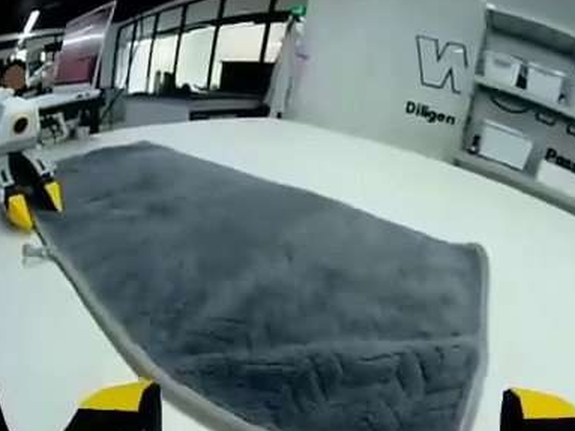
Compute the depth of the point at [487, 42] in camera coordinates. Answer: About 195.4 centimetres.
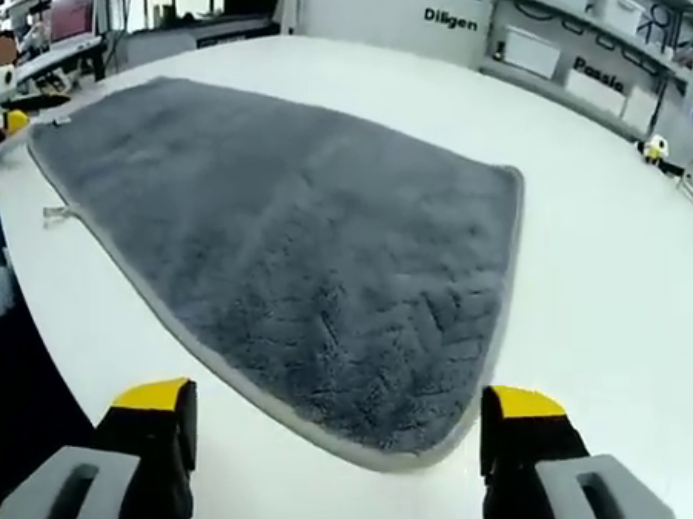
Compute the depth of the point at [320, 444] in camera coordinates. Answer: About 13.5 centimetres.
